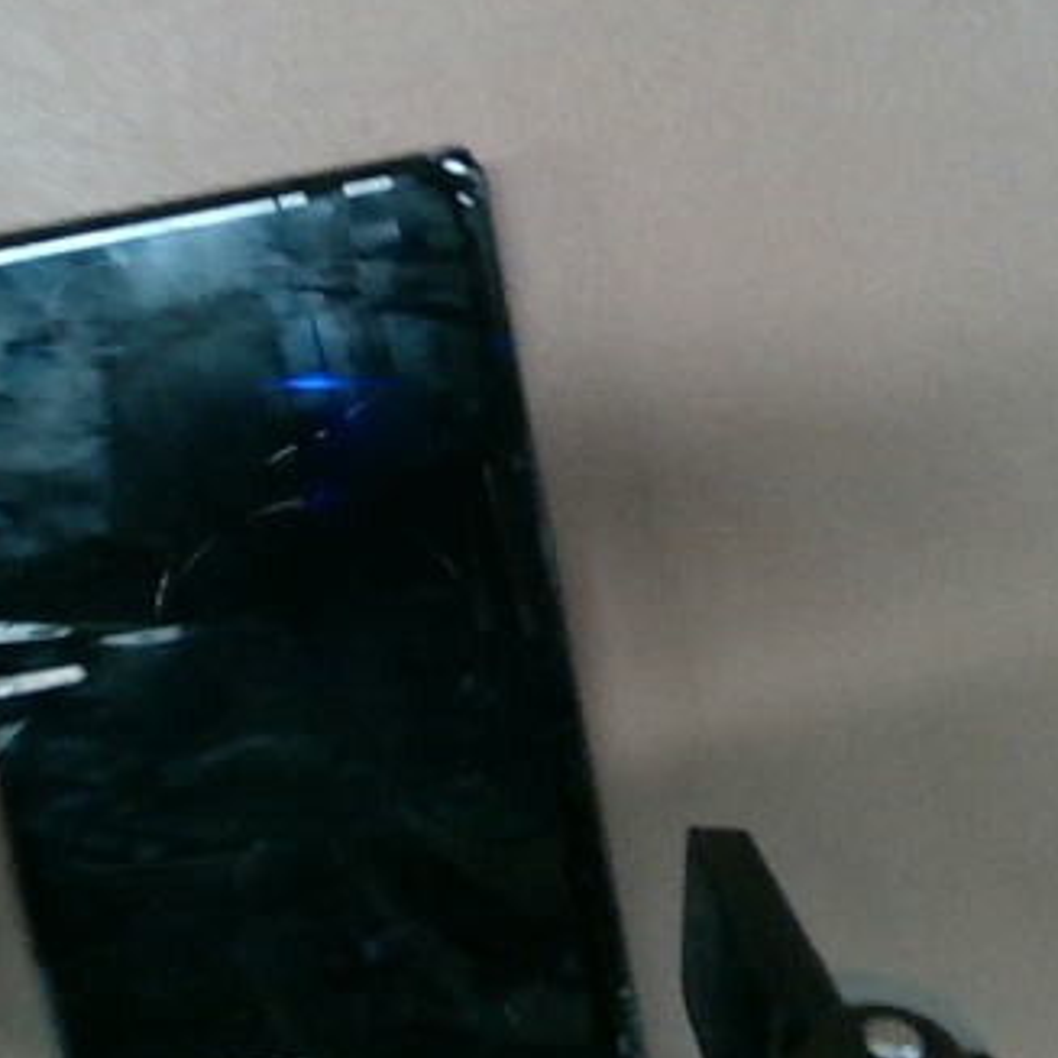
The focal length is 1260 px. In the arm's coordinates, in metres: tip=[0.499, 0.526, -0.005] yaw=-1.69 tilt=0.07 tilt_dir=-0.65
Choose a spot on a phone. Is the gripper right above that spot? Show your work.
Phone: pixel (273, 690)
Spot straight below the gripper: (327, 858)
Gap right in the image ≈ -0.006 m
Gap up in the image ≈ 0.025 m
Image right, in the arm's axes = (cos(yaw), sin(yaw)) = (cos(-1.69), sin(-1.69)) = (-0.119, -0.993)
Image up, in the arm's axes = (-sin(yaw), cos(yaw)) = (0.993, -0.119)
Move = gap right × image right + gap up × image up = -0.006 × (-0.119, -0.993) + 0.025 × (0.993, -0.119) = (0.026, 0.003) m
Goal = tip + move = (0.499, 0.526) + (0.026, 0.003) = (0.525, 0.529) m
Length of the move = √(0.026² + 0.003²) = 0.026 m
Lined up (within 0.02 m)? 0.026 ≥ 0.02, so no
